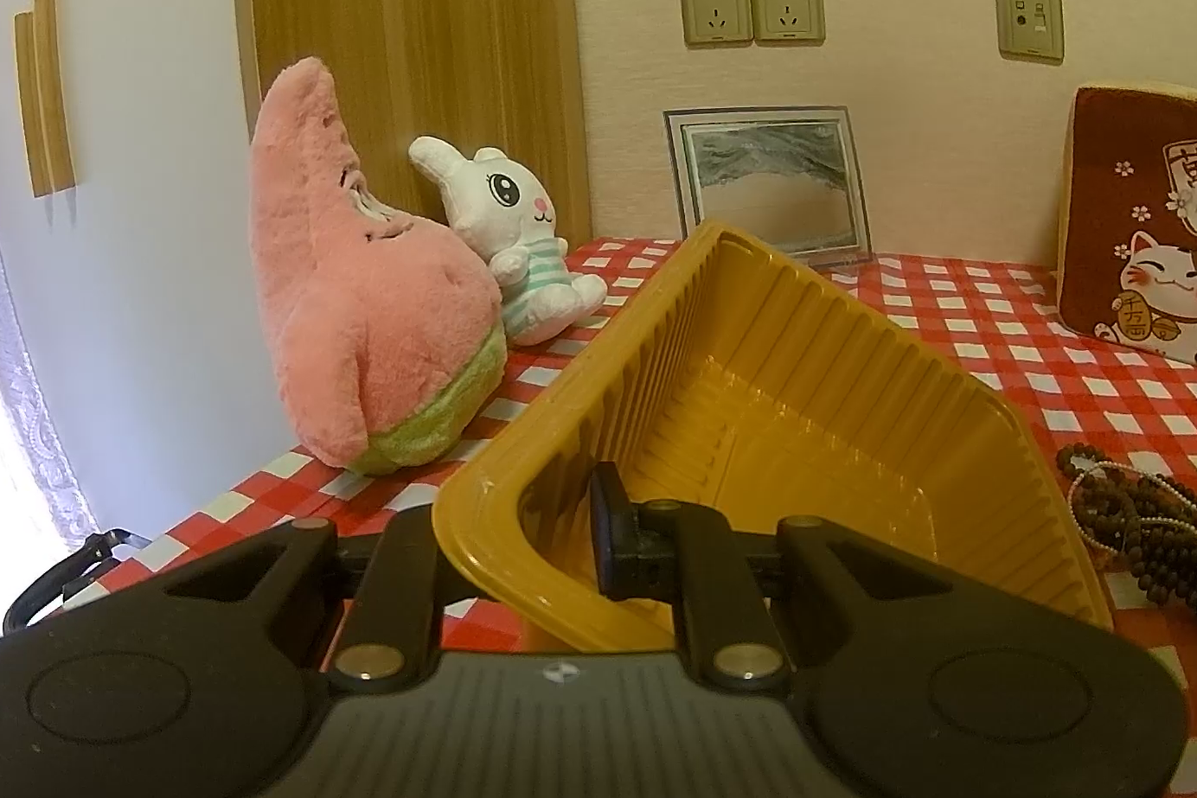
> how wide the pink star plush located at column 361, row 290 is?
Maybe 125 millimeters.
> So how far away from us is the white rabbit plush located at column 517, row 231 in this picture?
501 millimeters.
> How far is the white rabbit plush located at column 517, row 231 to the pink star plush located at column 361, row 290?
Approximately 197 millimeters.
